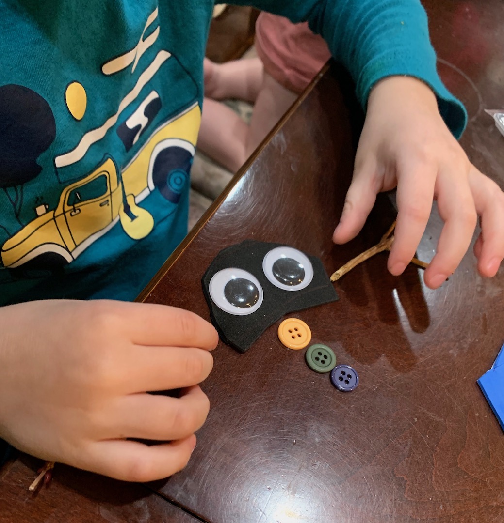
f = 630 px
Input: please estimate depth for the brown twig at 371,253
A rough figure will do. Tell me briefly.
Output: Roughly 37 centimeters.
